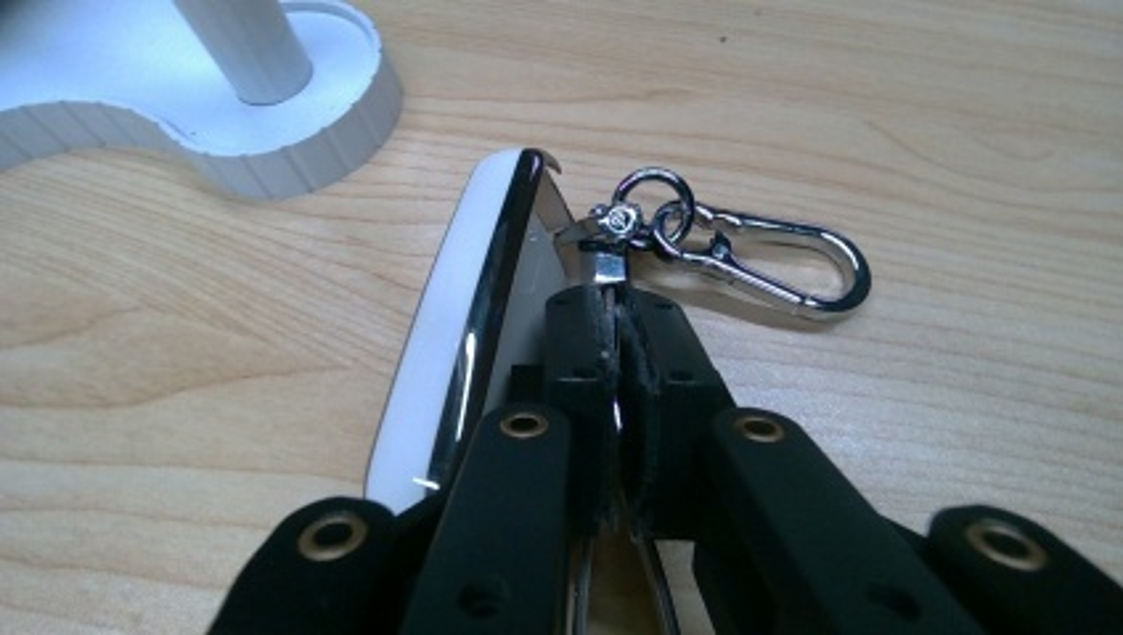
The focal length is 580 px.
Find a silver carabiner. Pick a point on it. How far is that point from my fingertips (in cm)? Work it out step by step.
Where the fingertips would meet: at (606, 350), depth ≈ 11.2 cm
Silver carabiner: at (716, 260), depth ≈ 12.3 cm
Forward = object depth - fingertip depth = 12.3 - 11.2 = 1.1 cm
Right of the fingertips ≈ 2.4 cm
Down from the fingertips ≈ -1.9 cm
Straight-line distance = √(forward² + right² + down²) = √(1.1² + 2.4² + (-1.9)²) = 3.3 cm
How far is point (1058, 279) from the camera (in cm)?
11.9
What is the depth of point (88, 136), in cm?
15.6
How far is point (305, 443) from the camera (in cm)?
11.5
